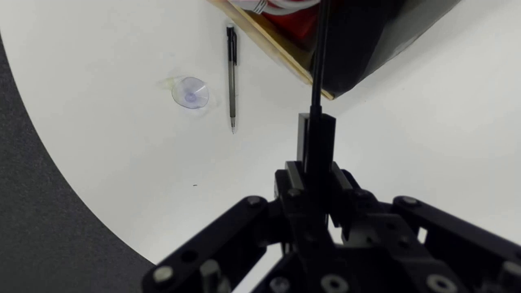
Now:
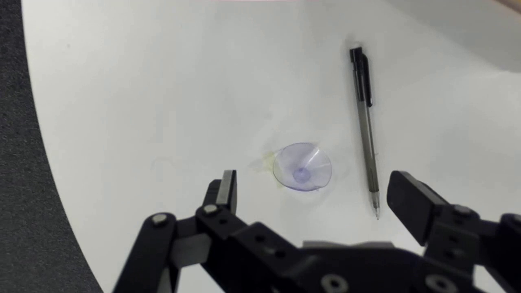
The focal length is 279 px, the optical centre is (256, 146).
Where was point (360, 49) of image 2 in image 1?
[232, 28]
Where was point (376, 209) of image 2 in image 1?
[232, 127]
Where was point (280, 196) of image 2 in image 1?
[175, 108]
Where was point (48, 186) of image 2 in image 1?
out of view
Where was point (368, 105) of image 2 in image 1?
[234, 64]
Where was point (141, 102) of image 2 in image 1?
[82, 22]
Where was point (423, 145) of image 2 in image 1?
[263, 96]
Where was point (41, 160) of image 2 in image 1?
out of view
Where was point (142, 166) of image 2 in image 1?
[80, 66]
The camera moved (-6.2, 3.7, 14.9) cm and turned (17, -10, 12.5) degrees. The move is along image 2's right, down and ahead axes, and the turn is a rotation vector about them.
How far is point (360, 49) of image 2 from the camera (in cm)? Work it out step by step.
Same point in image 1: (232, 28)
Lens distortion: small
Without the rotation = (232, 28) rotated by (-17, 10, -12.5) degrees = (266, 119)
Disparity in x = 266 - 360 = -94 px
Pixels from centre = 266 - 256 = 10 px
Depth = (focal length * move right - pixels from centre * move ahead) / disparity = (279 * (-6.2) - 10 * 14.9) / (-94) = (-1729.8 - 149) / (-94) = -1878.8 / (-94) = 20.0 cm
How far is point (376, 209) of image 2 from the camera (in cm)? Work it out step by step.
Same point in image 1: (232, 127)
Lens distortion: small
Without the rotation = (232, 127) rotated by (-17, 10, -12.5) degrees = (286, 211)
Disparity in x = 286 - 376 = -90 px
Pixels from centre = 286 - 256 = 30 px
Depth = (focal length * move right - pixels from centre * move ahead) / disparity = (279 * (-6.2) - 30 * 14.9) / (-90) = (-1729.8 - 447) / (-90) = -2176.8 / (-90) = 24.2 cm
